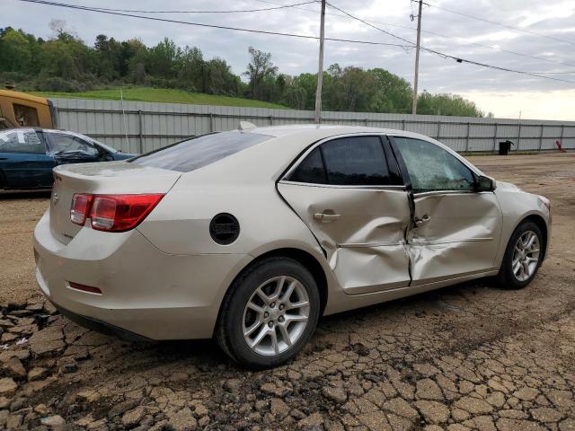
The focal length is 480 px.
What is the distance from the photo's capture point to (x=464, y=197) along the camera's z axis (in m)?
4.08

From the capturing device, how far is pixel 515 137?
36.0 m

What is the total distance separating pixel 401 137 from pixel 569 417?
2.20m

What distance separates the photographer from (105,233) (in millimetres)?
2572

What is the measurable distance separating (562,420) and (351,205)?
1.72 metres

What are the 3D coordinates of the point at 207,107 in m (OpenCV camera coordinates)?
(-3.77, -5.14, 22.91)

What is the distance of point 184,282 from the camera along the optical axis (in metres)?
2.64

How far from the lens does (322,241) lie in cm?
312

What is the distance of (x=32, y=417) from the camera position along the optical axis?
8.03ft

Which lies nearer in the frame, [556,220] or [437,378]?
[437,378]

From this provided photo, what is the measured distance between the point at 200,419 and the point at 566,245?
20.0 feet

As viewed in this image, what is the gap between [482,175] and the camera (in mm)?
4293

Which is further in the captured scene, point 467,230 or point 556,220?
point 556,220

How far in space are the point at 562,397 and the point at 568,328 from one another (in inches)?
47.7

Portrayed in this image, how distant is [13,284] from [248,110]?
67.8 feet

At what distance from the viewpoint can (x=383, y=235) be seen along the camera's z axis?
3.48 metres

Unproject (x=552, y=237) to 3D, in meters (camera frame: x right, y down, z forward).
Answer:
(3.96, 0.33, 7.21)

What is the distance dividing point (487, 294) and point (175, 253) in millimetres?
3209

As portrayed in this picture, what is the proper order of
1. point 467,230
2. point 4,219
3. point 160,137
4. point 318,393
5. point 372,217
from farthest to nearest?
point 160,137 → point 4,219 → point 467,230 → point 372,217 → point 318,393

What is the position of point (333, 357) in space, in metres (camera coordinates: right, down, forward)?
(0.31, 0.94, 3.20)

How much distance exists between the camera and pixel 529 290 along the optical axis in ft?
15.5

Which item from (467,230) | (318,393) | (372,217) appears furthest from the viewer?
(467,230)

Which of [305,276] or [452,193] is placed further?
[452,193]
